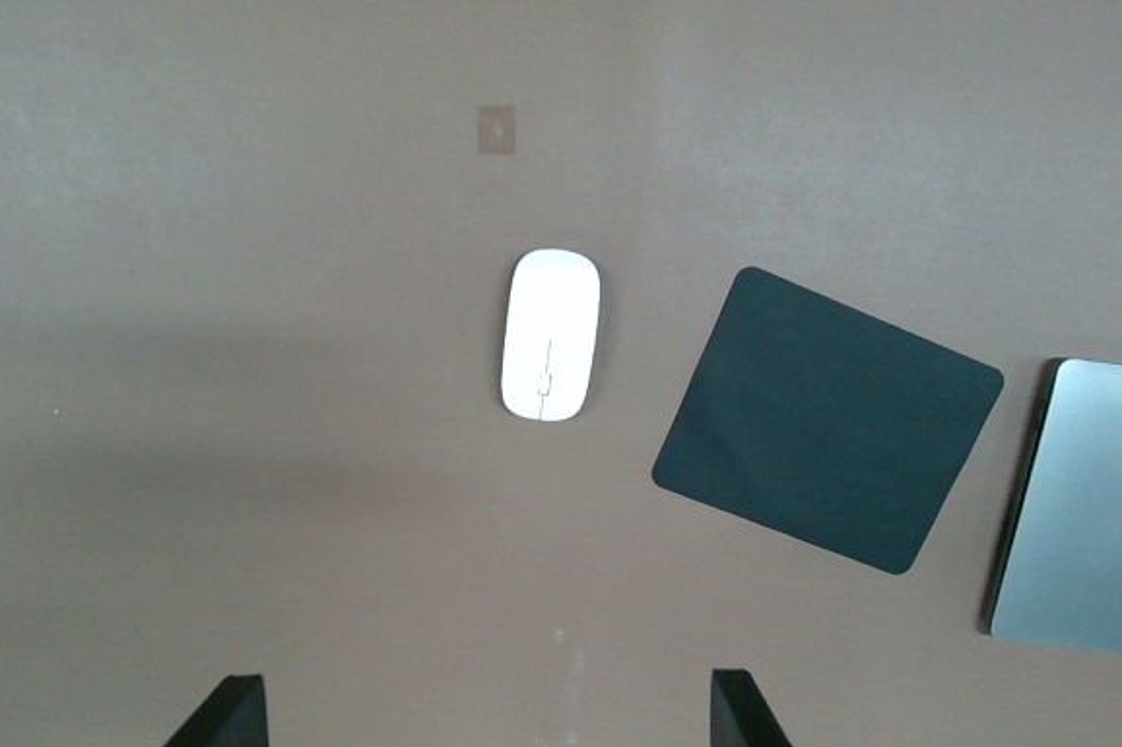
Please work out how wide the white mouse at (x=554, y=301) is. 5.6 centimetres
